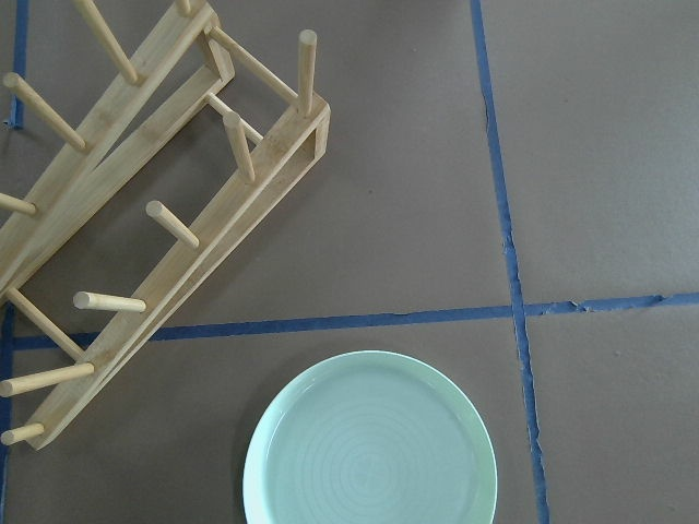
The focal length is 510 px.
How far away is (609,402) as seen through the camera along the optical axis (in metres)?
0.41

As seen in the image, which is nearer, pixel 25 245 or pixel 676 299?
pixel 25 245

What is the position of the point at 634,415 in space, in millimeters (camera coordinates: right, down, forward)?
(230, 122, 410)

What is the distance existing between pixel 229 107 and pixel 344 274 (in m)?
0.17

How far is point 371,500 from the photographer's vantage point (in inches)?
14.96

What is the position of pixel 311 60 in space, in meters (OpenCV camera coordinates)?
(-0.021, -0.110, 0.273)

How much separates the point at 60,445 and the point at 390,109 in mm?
371

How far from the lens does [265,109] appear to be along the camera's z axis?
16.89 inches

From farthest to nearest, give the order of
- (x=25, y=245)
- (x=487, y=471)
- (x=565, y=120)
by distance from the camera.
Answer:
(x=565, y=120)
(x=487, y=471)
(x=25, y=245)

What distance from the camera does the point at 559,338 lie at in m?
0.42

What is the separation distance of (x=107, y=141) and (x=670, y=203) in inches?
18.13

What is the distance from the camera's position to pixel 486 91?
0.45 metres

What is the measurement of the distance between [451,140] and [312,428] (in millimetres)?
265

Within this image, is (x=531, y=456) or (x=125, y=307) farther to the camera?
(x=531, y=456)

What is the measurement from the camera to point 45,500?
36.5cm

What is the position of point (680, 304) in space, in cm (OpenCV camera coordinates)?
(28.1, 3.3, 43.0)

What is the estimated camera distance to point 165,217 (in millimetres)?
292

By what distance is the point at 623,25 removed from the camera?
0.48 m

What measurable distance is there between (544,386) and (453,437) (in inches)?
3.37

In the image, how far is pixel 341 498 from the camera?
37.9 cm

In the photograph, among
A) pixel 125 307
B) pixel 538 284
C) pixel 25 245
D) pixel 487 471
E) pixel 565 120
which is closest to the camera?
pixel 125 307

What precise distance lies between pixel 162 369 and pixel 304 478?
13.5 cm

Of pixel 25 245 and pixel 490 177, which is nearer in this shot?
pixel 25 245
